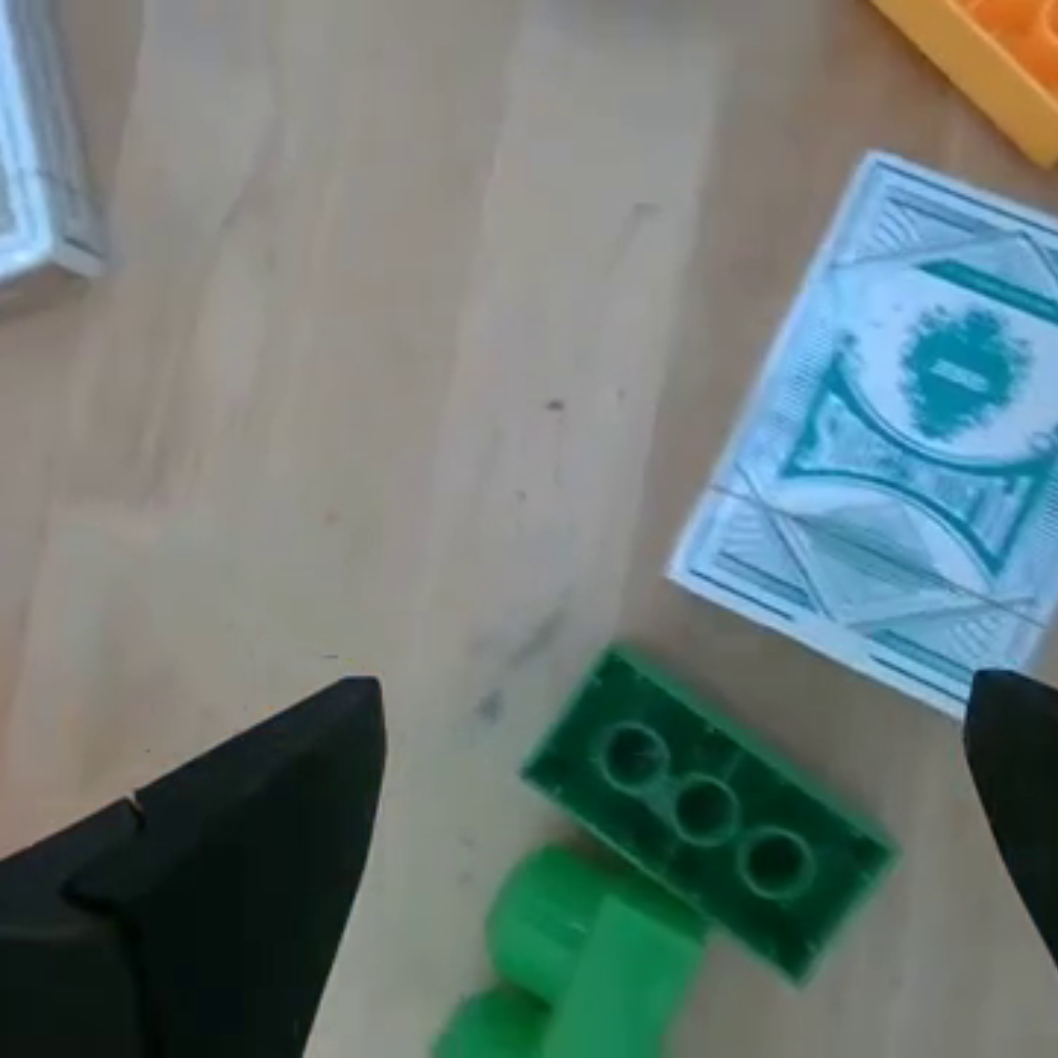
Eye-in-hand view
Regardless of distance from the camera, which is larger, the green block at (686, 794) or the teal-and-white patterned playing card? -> the teal-and-white patterned playing card
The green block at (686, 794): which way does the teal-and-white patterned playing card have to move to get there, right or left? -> left
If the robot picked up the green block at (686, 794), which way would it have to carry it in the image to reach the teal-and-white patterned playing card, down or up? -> up
